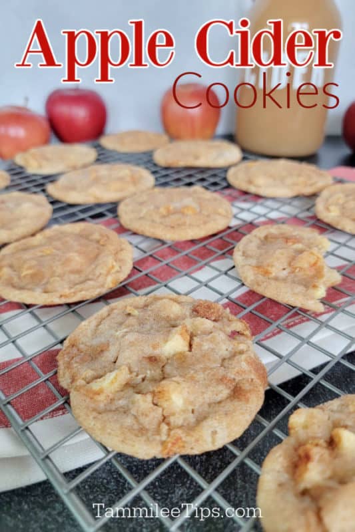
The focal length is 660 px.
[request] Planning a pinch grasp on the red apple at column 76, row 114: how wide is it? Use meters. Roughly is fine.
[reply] 0.08 meters
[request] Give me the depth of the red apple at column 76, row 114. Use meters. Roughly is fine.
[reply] 0.81 meters
